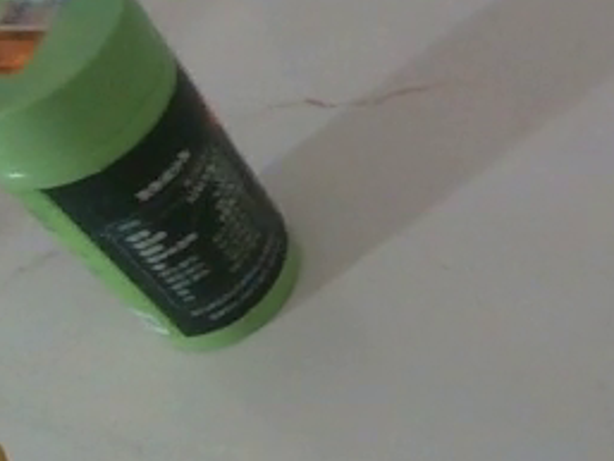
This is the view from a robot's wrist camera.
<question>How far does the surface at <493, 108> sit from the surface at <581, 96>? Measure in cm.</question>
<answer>Approximately 2.8 cm.</answer>
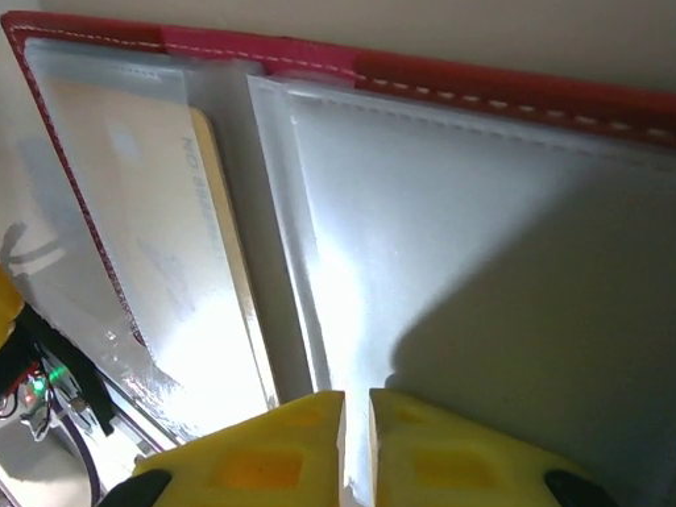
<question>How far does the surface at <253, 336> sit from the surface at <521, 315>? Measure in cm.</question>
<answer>Approximately 5.9 cm.</answer>
